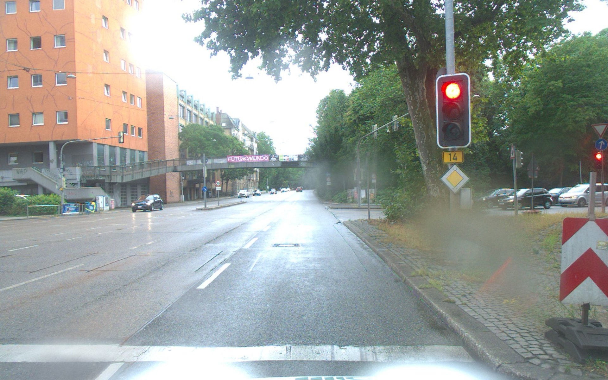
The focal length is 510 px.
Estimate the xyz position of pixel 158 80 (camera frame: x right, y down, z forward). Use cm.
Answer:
(-2290, -1544, 7766)

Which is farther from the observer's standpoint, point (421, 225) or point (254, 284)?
point (421, 225)

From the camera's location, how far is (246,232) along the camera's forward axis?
19.4 m

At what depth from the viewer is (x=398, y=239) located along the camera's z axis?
13822 millimetres

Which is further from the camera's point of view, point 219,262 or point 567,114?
point 567,114

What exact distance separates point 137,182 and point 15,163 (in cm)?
1444

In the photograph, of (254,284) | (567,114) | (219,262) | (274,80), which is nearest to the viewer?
(254,284)

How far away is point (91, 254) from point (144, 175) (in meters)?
52.0

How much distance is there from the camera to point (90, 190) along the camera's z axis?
172 ft

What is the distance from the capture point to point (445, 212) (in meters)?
21.8

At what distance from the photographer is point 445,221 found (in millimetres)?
20960

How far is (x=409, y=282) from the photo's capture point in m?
8.40

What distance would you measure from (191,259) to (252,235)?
6300mm

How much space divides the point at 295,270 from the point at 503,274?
3.71m

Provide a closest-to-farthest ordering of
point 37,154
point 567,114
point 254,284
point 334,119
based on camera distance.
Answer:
point 254,284, point 567,114, point 37,154, point 334,119

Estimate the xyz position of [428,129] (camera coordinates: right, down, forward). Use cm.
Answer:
(525, -238, 2244)

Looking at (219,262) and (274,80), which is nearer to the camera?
(219,262)

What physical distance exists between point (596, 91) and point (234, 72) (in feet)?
162

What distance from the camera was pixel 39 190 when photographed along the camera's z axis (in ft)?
176

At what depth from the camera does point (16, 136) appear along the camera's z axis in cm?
5607

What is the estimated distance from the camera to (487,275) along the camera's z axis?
8262 millimetres

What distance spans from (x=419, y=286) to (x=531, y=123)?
5836 centimetres

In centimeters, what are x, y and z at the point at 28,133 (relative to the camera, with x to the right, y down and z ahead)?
(-3067, -557, 5586)
